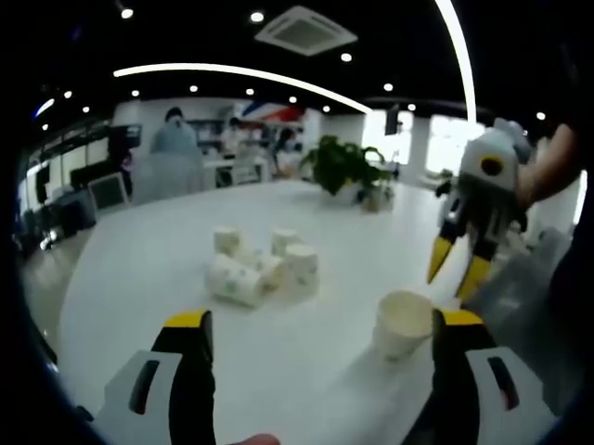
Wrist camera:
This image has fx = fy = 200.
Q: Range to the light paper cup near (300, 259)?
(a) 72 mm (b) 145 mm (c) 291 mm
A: c
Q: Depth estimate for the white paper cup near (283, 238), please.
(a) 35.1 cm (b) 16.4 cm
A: a
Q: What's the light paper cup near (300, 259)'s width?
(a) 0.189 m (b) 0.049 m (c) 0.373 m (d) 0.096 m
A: b
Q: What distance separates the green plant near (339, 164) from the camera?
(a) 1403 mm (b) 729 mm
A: b
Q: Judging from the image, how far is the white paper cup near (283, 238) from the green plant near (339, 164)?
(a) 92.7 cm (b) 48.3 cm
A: b
